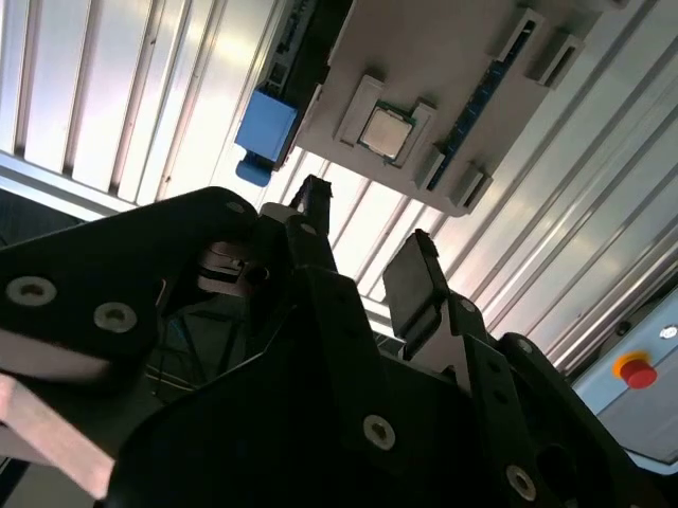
How far is the spot at pixel 408,159 located from the spot at pixel 79,442?
1) 0.611 m
2) 0.314 m
2
Of the spot at pixel 79,442 and the spot at pixel 426,292, which one is farther from the camera?
1) the spot at pixel 426,292
2) the spot at pixel 79,442
1
What's the distance to the spot at pixel 238,235 from the camera position?
1) 0.063 m
2) 0.105 m
2
Need to know the nearer one: the spot at pixel 209,348 or the spot at pixel 481,324.
1) the spot at pixel 209,348
2) the spot at pixel 481,324
2
Estimate the camera's range to the spot at pixel 408,159.
1) 0.185 m
2) 0.342 m
2
What distance is the spot at pixel 656,431 from the camera at?
1) 0.337 m
2) 1.002 m
3) 0.697 m
4) 0.484 m
4
I want to know how far the spot at pixel 656,431 is from the spot at pixel 481,324.
1) 0.528 m
2) 0.124 m
3) 0.256 m
1
